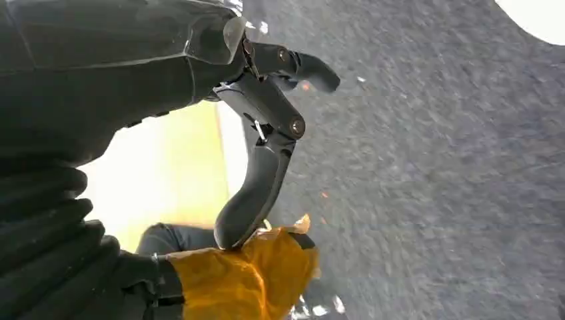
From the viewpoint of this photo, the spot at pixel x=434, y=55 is 40.8 cm away.
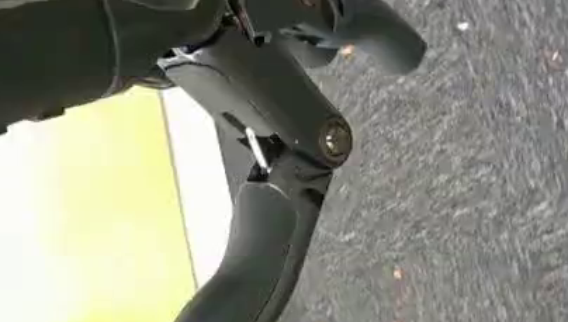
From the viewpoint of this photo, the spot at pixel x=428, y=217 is 59.4 cm away.
